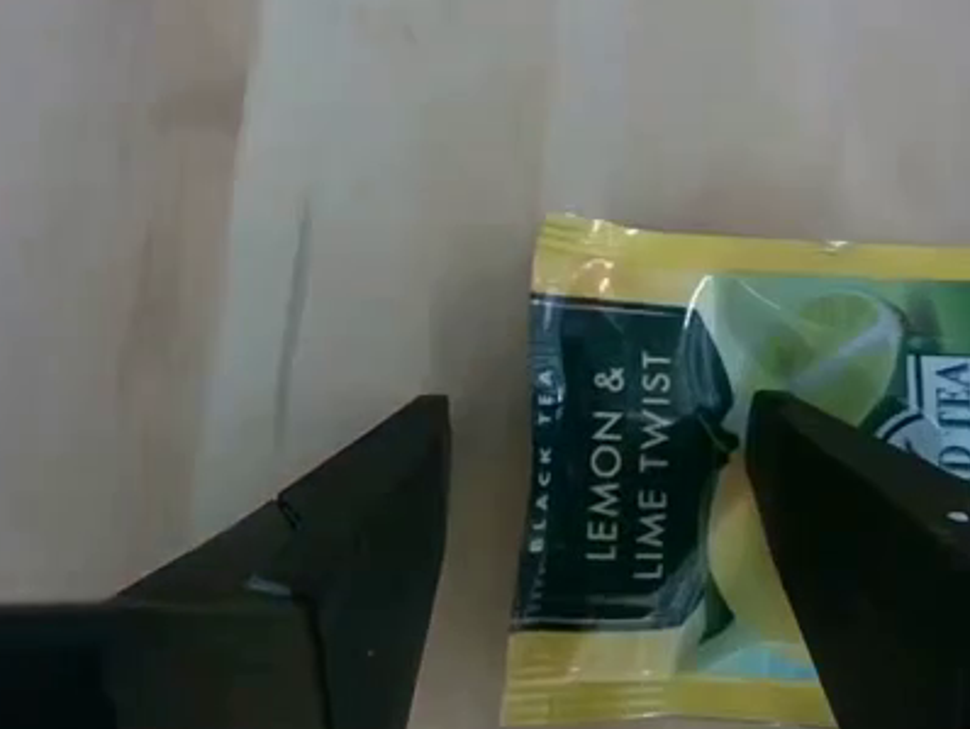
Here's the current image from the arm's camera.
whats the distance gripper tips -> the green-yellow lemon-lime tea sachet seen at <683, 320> 1.9 cm
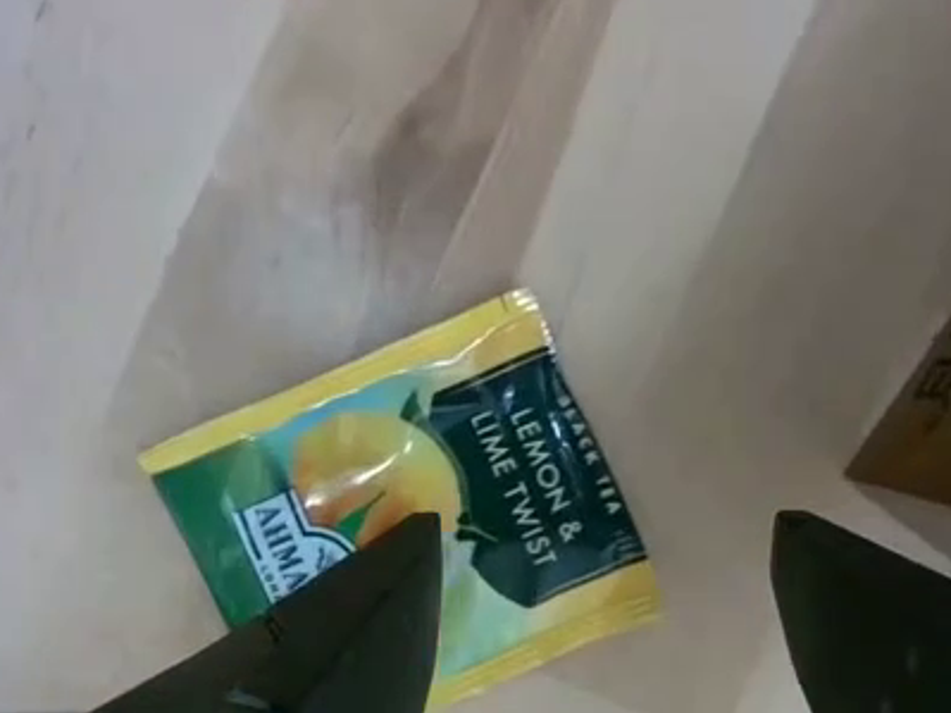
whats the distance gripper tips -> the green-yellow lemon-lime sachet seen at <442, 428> 4.8 cm
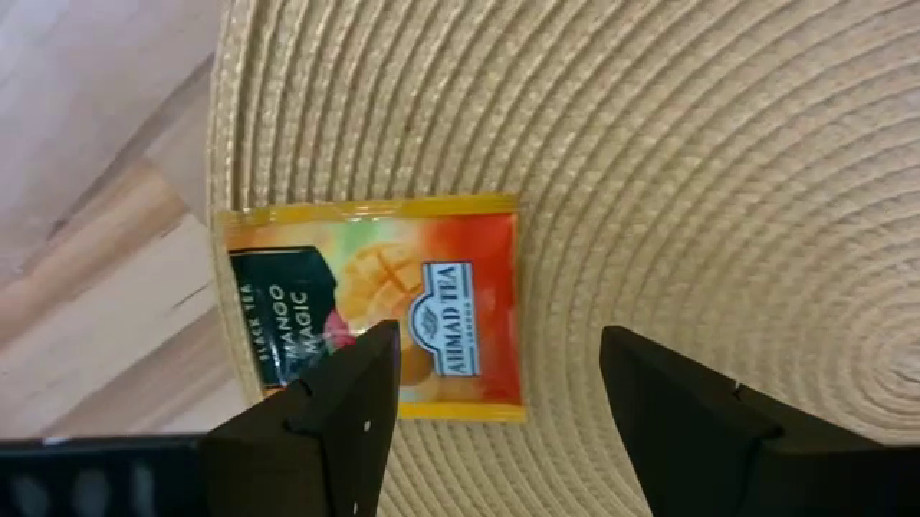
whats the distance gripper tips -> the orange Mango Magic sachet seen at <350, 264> 5.0 cm
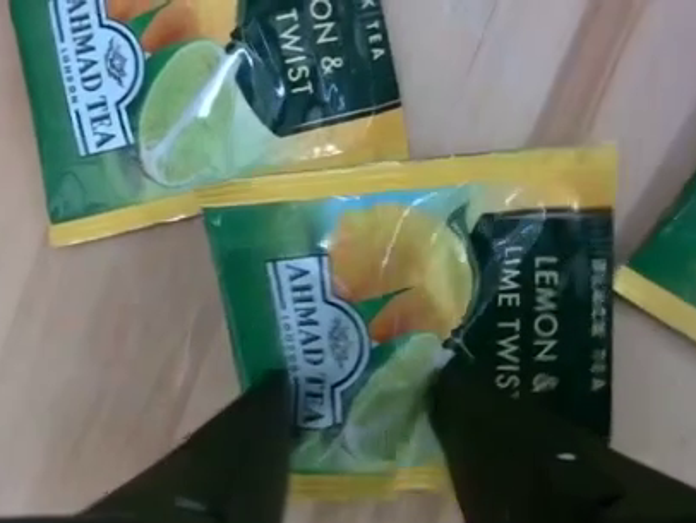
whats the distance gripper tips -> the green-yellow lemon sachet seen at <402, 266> 2.8 cm
